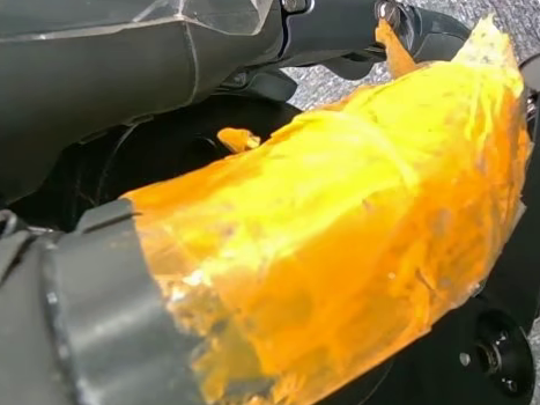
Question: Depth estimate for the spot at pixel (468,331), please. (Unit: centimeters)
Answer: ~20.3 cm

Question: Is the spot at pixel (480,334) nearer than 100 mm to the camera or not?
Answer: No

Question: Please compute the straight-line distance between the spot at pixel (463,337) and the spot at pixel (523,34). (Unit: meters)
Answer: ~0.314 m

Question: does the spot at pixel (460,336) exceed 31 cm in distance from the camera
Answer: No

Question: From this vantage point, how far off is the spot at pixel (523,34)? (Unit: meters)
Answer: ~0.398 m

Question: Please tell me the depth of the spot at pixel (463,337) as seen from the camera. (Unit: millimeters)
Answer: ~200 mm

